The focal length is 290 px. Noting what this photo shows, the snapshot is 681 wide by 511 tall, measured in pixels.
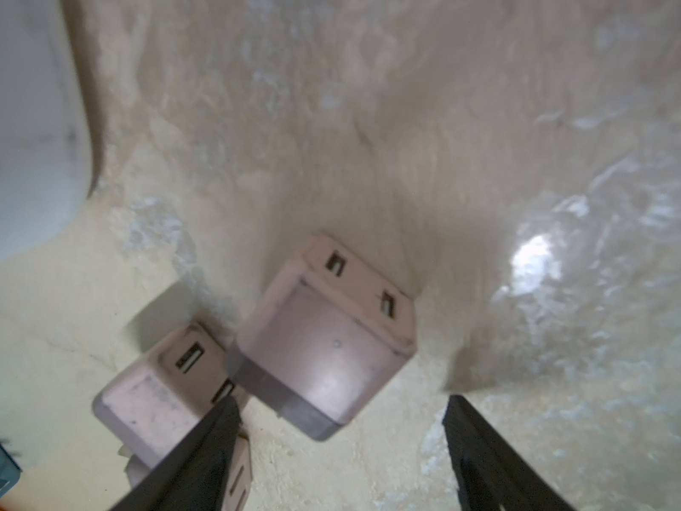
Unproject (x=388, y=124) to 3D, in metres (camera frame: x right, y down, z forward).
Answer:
(0.013, -0.032, 0.075)

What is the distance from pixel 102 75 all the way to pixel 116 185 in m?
0.032

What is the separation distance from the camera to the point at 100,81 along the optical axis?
89mm

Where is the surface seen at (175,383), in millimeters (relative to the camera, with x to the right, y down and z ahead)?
(-56, 41, 99)

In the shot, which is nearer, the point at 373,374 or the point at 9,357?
the point at 373,374

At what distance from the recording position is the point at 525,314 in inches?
3.36

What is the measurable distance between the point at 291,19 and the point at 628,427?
151 mm

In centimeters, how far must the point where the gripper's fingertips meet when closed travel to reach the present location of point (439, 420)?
3.9

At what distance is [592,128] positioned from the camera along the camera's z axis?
65 mm

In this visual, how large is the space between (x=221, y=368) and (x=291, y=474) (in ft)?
0.227

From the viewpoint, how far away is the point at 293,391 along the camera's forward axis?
0.081m

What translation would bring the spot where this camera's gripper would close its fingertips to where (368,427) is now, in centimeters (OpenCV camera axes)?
(1.0, 1.6, 2.3)

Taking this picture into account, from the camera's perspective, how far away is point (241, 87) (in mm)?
80

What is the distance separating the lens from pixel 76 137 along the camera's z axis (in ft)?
0.281

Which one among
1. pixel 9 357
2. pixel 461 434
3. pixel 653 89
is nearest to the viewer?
pixel 653 89

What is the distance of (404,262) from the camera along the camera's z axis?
88 millimetres

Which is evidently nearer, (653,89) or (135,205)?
(653,89)

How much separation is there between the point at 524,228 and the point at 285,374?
0.075 meters

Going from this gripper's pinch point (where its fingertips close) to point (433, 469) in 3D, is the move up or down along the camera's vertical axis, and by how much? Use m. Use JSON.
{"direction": "down", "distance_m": 0.033}

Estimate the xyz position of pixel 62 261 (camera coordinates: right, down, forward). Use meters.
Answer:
(-0.119, 0.002, 0.124)

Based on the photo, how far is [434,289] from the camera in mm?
89

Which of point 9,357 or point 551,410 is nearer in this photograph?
point 551,410

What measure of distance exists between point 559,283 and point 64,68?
14.9 cm

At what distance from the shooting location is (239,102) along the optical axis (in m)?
0.082

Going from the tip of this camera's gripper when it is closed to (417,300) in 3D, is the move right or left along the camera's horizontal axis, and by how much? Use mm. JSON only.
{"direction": "right", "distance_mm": 23}

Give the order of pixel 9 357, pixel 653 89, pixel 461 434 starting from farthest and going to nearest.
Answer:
1. pixel 9 357
2. pixel 461 434
3. pixel 653 89

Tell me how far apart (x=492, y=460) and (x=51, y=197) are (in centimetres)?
13.8
